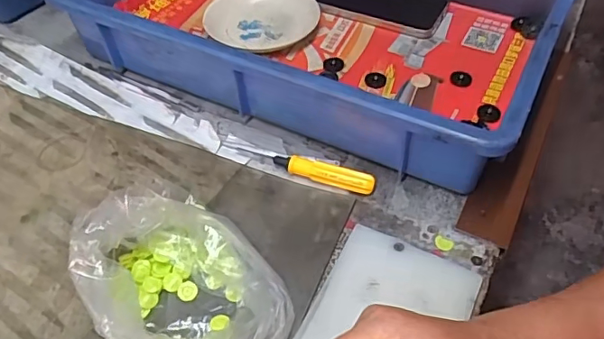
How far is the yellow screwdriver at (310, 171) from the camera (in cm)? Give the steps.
Edge pixels: (229, 147), (376, 187)
Physical size across the line of sight ≈ 12.4 cm
Apparent size = sqrt((376 - 229)^2 + (187 - 147)^2) = 152 px
Focal length ≈ 520 px
Depth = focal length * physical size / apparent size = 520 * 12.4 / 152 = 42.4 cm
